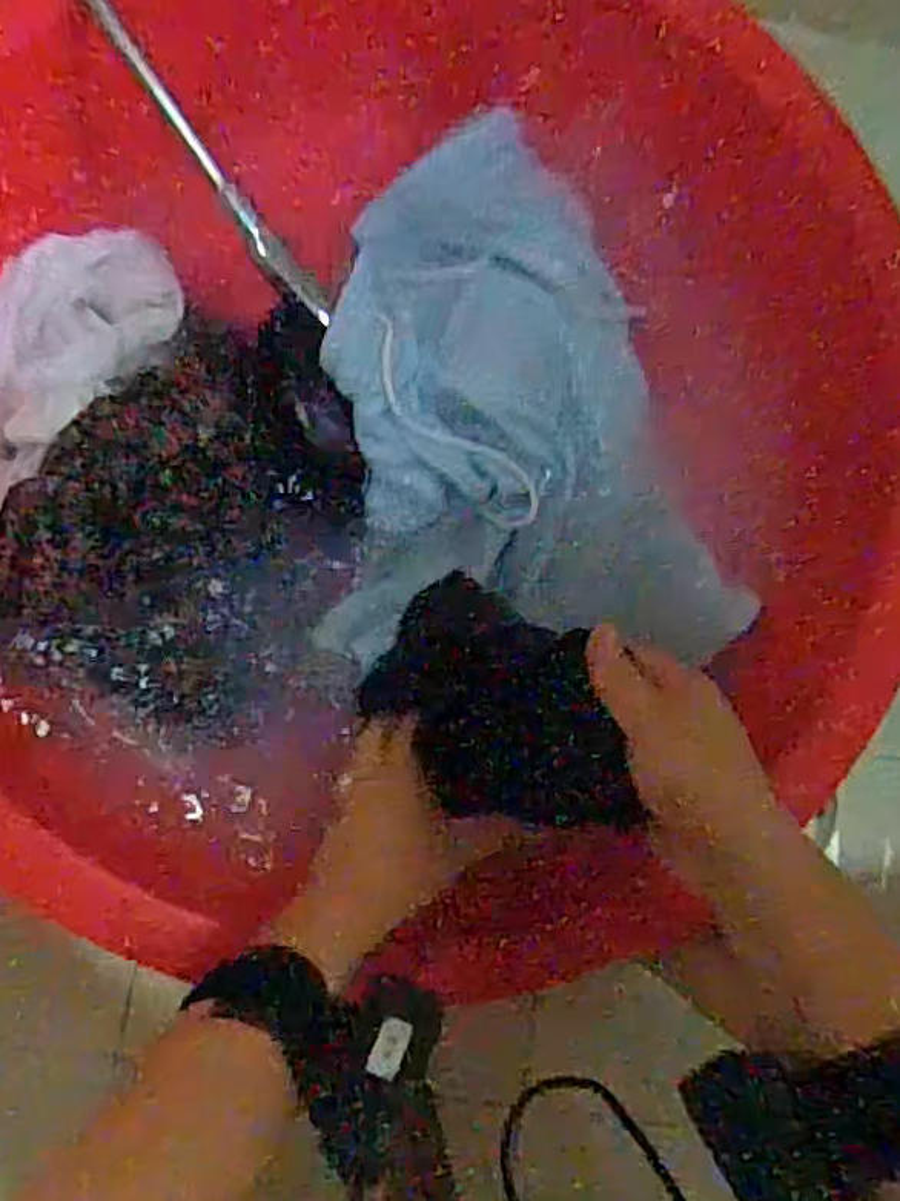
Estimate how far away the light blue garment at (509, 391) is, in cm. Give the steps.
Endpoints: (516, 118), (516, 611)
Physical size ~ 35.9 cm
Size in pixels = 611 - 118 = 493 px
Focal length ~ 890 px
Depth = focal length * physical size / size in pixels = 890 * 35.9 / 493 = 64.8 cm
